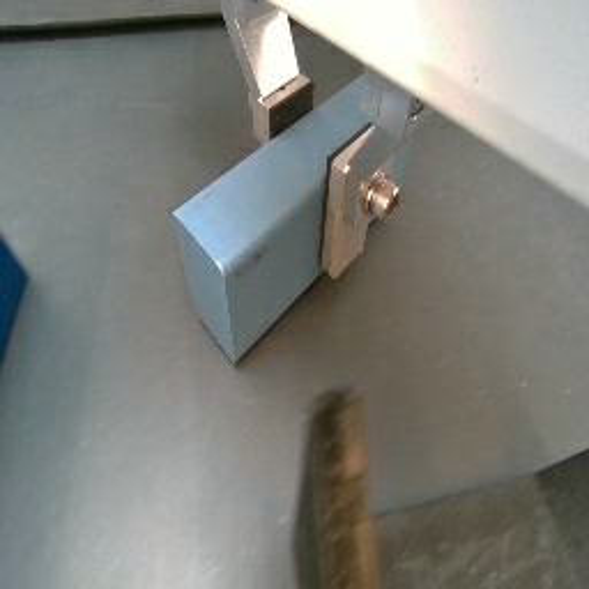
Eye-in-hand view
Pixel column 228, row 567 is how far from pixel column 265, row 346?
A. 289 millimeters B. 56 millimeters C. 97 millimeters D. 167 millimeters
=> B
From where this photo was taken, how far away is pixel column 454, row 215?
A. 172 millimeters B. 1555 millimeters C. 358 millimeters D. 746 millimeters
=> A
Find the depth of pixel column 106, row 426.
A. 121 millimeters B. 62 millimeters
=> A
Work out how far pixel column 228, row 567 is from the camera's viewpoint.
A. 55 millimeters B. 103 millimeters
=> B
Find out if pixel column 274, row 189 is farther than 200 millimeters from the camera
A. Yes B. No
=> B
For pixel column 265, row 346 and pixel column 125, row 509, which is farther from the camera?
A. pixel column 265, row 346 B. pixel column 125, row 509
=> A
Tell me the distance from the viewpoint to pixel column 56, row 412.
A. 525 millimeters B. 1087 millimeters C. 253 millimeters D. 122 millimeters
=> D
